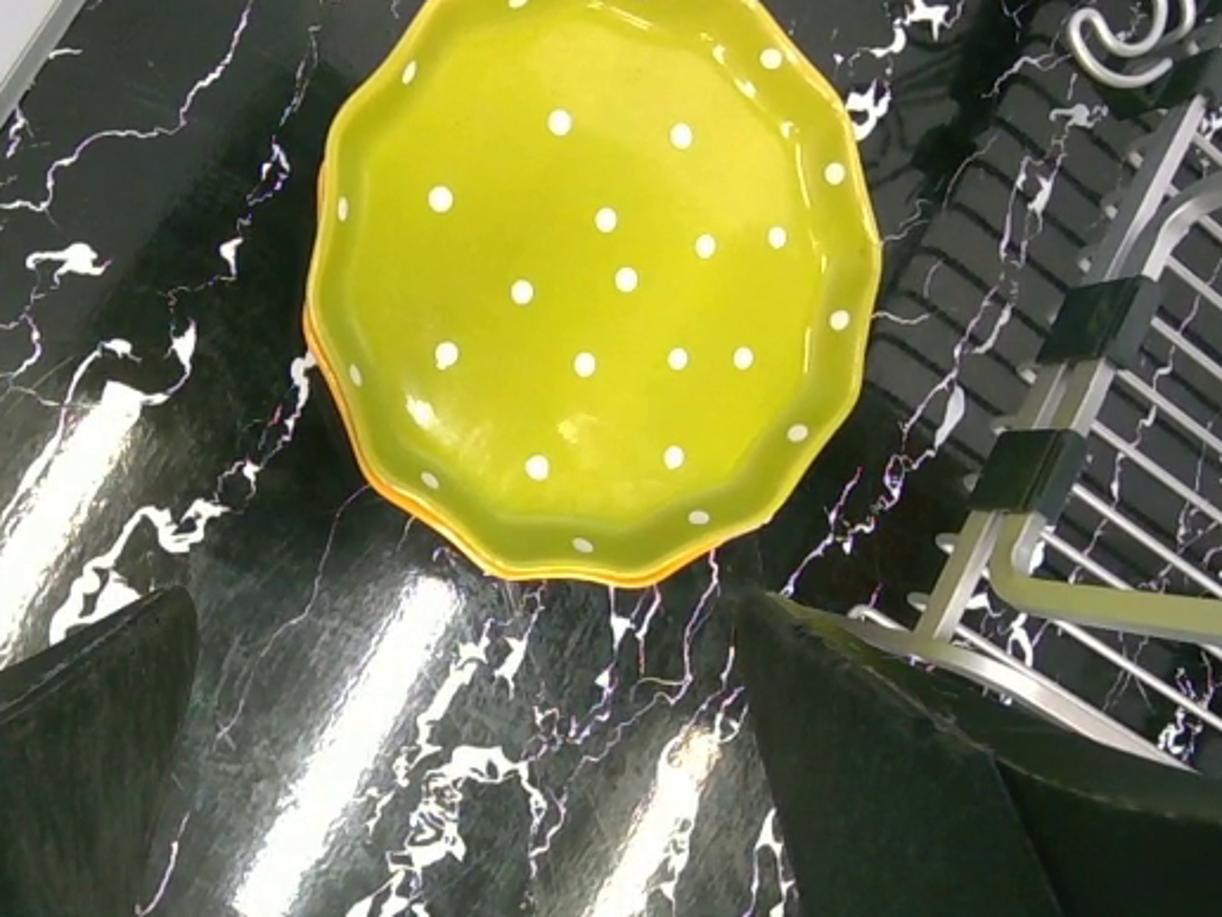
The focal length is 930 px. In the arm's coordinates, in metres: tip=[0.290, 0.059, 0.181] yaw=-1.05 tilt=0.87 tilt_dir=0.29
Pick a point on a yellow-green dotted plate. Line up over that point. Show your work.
Yellow-green dotted plate: at (600, 254)
Where the gripper would land: (345, 536)
Offset right in the image ≈ 0.079 m
Offset up in the image ≈ 0.095 m
Image right, in the arm's axes = (cos(yaw), sin(yaw)) = (cos(-1.05), sin(-1.05)) = (0.498, -0.867)
Image up, in the arm's axes = (-sin(yaw), cos(yaw)) = (0.867, 0.498)
Move = offset right * image right + offset up * image up = 0.079 * (0.498, -0.867) + 0.095 * (0.867, 0.498) = (0.122, -0.021) m
Target = tip + move = (0.290, 0.059) + (0.122, -0.021) = (0.412, 0.038) m
Distance to move = sqrt(0.122^2 + (-0.021)^2) = 0.124 m
Lined up before the move (within 0.02 m)? 0.124 >= 0.02, so no
